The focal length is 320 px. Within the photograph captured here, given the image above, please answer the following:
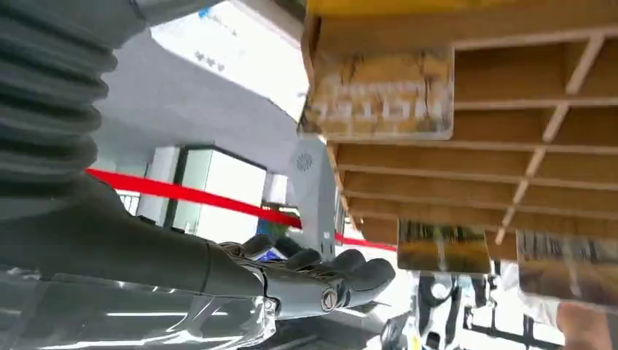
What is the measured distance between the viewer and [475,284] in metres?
3.93

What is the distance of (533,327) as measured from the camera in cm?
651.8

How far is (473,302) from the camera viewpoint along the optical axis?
3892mm

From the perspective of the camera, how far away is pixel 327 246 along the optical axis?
1.55 meters

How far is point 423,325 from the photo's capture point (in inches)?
71.99
